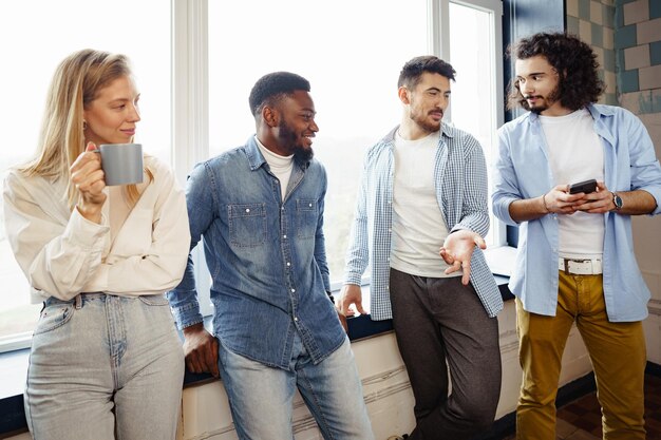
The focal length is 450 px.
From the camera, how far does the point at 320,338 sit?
1.34 metres

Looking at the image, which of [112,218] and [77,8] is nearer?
[112,218]

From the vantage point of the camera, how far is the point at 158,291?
1050mm

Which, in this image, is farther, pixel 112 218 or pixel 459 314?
pixel 459 314

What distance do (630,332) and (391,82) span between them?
4.99 ft

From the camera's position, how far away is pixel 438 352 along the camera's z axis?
1700 millimetres

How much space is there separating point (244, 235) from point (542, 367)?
120 centimetres

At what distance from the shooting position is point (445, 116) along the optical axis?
2.46 metres

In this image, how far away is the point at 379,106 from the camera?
7.43 feet

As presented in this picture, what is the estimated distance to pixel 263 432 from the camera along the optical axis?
1207mm

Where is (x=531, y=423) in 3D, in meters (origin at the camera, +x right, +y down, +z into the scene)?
(0.74, 0.75, 1.67)

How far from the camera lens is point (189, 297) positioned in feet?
4.41

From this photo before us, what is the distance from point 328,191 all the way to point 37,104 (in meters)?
1.16

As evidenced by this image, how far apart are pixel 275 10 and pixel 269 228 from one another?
3.40 feet

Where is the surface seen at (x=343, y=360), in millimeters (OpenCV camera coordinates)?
(40, 427, 1372)

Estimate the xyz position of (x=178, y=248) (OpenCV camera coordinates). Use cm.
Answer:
(-37, 7, 110)

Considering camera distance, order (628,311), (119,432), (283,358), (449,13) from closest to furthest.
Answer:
(119,432) < (283,358) < (628,311) < (449,13)

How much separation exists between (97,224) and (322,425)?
0.89 m

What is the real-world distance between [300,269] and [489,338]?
771 mm

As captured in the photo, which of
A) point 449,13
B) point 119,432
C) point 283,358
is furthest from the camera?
point 449,13

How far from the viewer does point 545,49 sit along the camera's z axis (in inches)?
69.1

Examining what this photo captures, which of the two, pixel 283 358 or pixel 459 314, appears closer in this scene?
pixel 283 358

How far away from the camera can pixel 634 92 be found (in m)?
2.71
